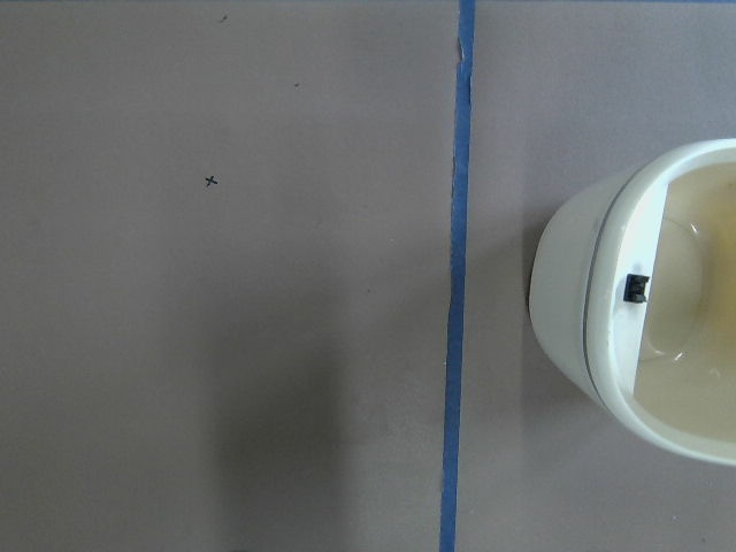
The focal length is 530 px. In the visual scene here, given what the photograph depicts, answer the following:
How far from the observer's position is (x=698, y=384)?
12.73 inches

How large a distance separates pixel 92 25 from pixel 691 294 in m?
0.436

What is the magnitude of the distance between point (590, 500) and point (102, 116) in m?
0.420

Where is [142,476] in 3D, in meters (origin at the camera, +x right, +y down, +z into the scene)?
(-0.159, 0.141, 0.371)

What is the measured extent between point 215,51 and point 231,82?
23mm

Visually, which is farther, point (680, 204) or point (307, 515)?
point (307, 515)

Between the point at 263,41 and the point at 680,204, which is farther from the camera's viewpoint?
the point at 263,41

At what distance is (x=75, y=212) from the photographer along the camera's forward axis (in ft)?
1.195

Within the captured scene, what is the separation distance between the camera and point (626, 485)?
356mm

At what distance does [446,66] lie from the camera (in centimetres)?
34.9

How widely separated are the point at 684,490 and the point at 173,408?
0.351 meters

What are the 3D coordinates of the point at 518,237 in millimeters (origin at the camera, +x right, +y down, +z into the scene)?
(98, -24, 352)

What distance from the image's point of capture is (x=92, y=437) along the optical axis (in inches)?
14.60

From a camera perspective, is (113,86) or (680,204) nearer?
(680,204)

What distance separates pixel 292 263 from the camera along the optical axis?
36.0 centimetres

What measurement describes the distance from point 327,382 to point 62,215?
0.704ft

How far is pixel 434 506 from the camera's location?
14.28 inches

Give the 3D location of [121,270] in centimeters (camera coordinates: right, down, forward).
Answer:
(-17.0, -0.2, 36.5)

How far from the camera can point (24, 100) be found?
1.189 feet

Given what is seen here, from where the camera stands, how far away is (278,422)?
1.197ft

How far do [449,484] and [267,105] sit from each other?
0.932 ft
